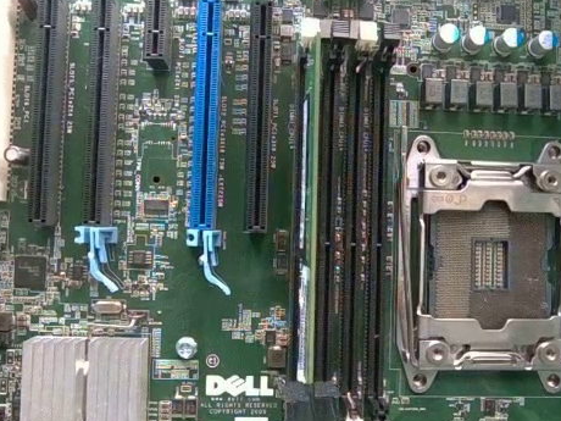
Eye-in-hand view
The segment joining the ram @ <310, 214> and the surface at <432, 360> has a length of eight centimetres.
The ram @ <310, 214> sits eighteen centimetres from the camera.
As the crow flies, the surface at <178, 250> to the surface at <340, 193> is seven centimetres.
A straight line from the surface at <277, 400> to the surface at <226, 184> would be nine centimetres long.
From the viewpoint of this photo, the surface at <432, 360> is nineteen centimetres away.
